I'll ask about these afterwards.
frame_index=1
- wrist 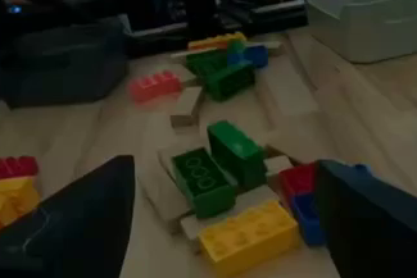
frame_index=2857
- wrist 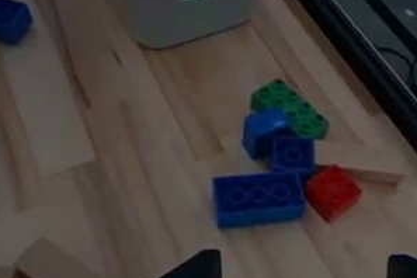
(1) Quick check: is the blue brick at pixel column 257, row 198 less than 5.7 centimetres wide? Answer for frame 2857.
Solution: Yes
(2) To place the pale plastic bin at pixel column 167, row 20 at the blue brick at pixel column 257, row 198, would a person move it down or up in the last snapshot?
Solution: Down
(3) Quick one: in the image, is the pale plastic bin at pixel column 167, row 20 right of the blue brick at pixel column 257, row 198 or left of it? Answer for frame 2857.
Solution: Left
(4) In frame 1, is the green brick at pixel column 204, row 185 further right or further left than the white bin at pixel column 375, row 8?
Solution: Left
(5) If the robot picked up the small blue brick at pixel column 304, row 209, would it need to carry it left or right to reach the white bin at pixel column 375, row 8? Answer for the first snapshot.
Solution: Right
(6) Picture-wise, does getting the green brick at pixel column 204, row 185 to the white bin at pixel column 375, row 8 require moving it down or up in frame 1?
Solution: Up
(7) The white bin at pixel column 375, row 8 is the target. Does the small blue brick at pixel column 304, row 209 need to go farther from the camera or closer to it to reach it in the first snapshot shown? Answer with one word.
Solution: Farther
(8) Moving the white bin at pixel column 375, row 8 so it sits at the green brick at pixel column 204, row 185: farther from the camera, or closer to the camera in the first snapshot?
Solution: Closer
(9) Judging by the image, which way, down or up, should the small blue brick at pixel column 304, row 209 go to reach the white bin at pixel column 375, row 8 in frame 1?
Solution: Up
